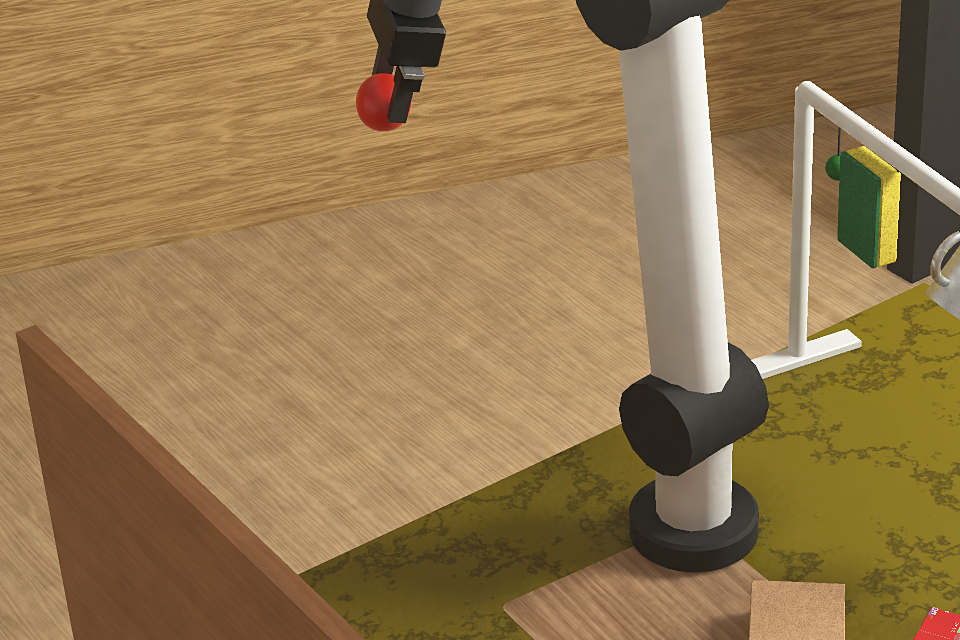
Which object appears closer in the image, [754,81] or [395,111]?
[395,111]

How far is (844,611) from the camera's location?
224.7cm

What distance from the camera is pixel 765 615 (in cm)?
224.8

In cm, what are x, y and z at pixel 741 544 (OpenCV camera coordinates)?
(27.1, 23.3, 237.2)

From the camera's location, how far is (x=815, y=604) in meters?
2.258

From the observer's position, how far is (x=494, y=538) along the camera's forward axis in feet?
8.006

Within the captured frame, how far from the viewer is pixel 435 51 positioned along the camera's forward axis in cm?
245.9

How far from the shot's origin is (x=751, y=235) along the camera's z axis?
4.404 metres

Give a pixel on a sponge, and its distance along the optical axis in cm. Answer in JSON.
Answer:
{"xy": [868, 206], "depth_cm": 239.2}

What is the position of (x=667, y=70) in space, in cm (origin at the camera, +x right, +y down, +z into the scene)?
(17.4, -23.2, 212.6)

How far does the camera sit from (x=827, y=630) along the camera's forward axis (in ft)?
7.298

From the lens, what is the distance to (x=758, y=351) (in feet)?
13.340

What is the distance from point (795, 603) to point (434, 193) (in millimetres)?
2437

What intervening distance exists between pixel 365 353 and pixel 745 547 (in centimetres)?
181.8

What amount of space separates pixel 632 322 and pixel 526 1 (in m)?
0.711

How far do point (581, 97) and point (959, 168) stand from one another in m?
0.818

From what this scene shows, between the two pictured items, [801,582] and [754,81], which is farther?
[754,81]

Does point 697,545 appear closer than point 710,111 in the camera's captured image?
Yes
